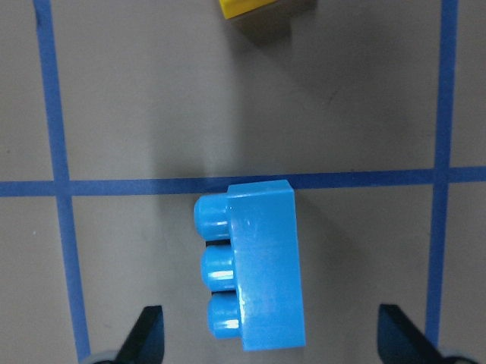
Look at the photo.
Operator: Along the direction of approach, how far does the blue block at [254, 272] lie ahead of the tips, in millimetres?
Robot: 35 millimetres
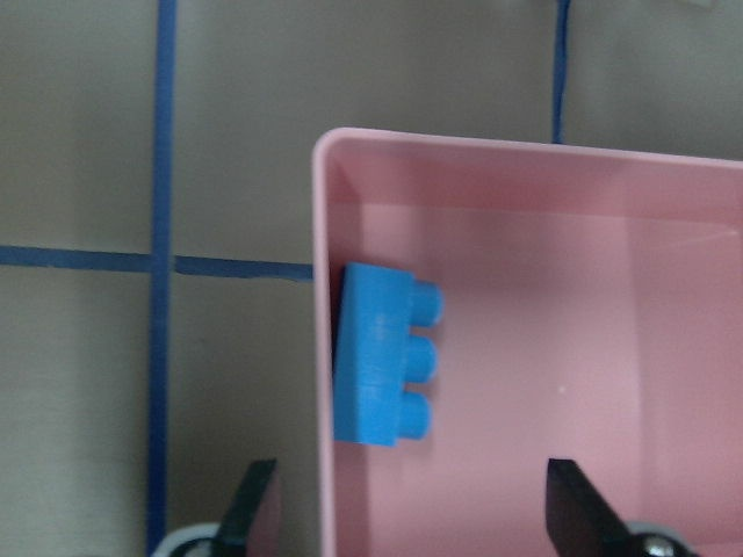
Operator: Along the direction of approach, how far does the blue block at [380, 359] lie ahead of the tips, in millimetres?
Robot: 128 millimetres
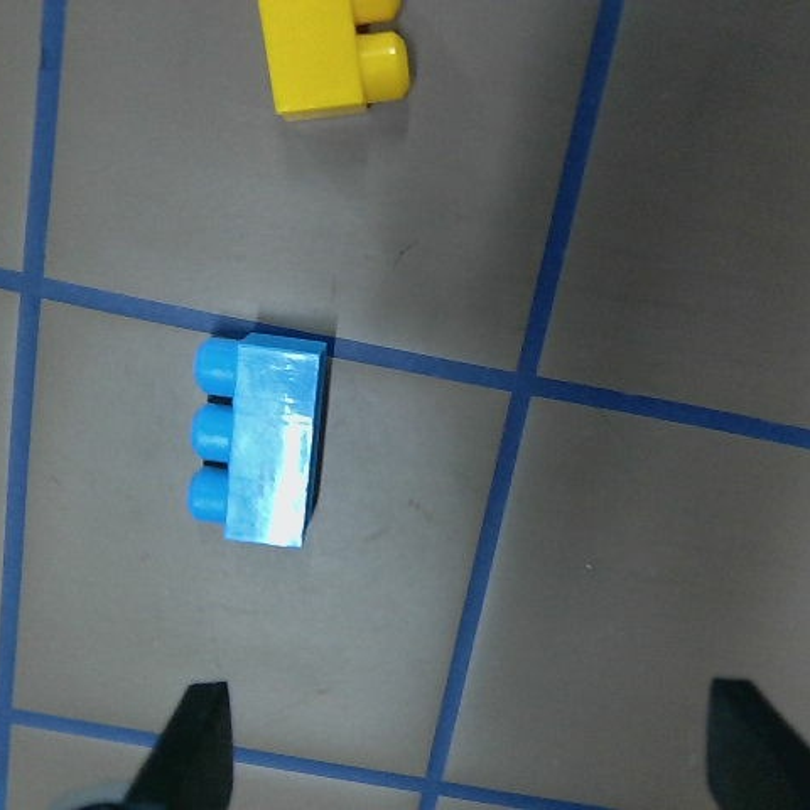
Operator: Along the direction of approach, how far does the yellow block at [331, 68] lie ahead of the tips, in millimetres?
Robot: 176 millimetres
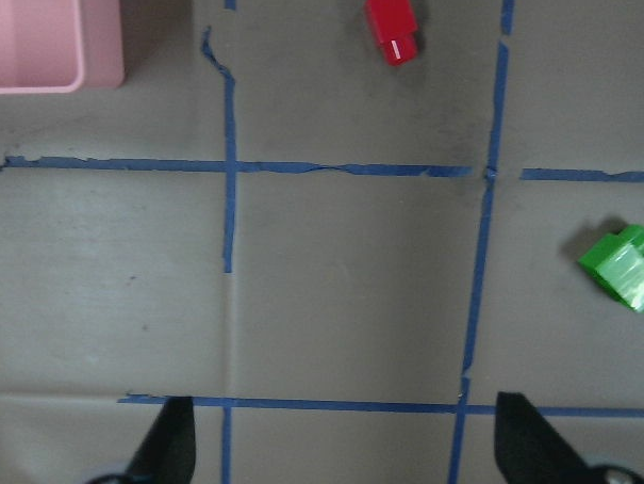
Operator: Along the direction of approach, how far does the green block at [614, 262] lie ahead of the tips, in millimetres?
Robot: 280 millimetres
